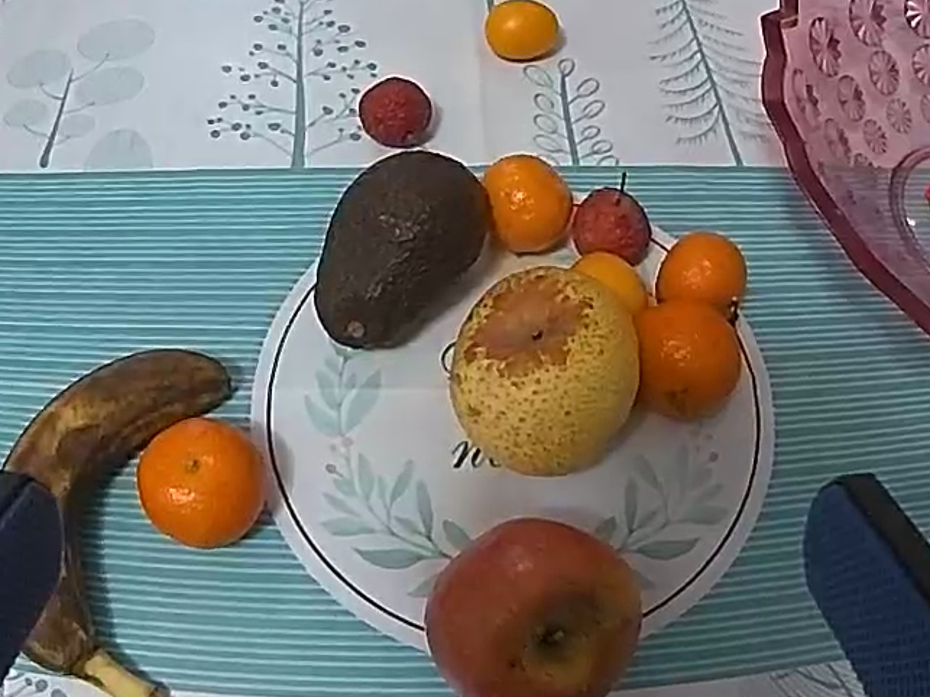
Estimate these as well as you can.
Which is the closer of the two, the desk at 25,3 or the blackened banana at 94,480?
the blackened banana
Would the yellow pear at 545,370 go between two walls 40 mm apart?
no
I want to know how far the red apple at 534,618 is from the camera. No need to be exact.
236 mm
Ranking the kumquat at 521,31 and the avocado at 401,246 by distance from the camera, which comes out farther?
the kumquat
